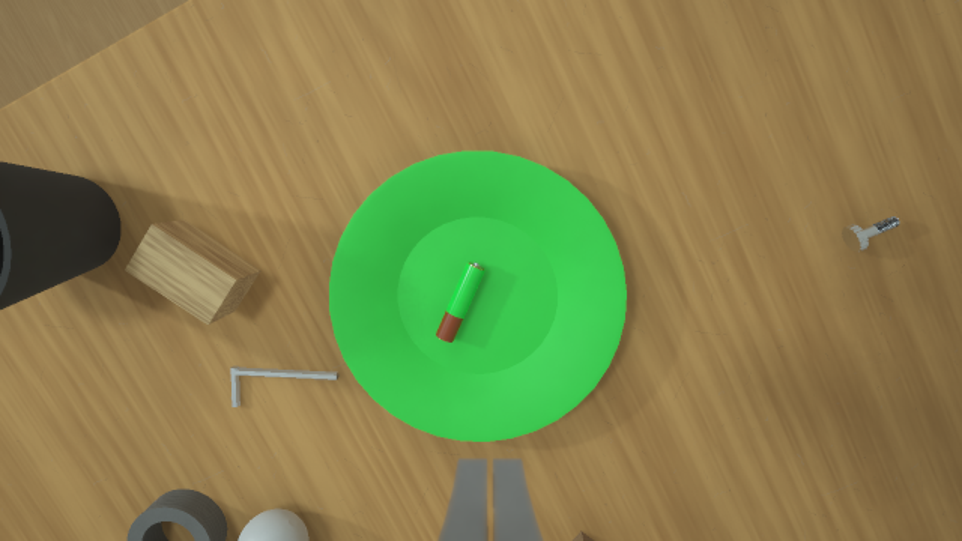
How far ahead, along the approach direction, is the block near (193, 269) from the gripper fingers? Round it. Spell it out.
eight inches
So how far away from us is the plate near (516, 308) in this picture? Round it. Spell it out.
twelve inches
Horizontal and vertical move so the jaws point at the cup? Round it. Spell it out.
eight inches left; one inch up
Tell me how far the end effector's fingertips are from the battery. Round it. Spell it out.
eight inches
As seen by the hand camera, should the hand move up or down to line up on the roll of tape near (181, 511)?
down
How much should the claw move across and up or down to aim at the block near (193, 269)? Round it. Spell it out.
six inches left; zero inches up
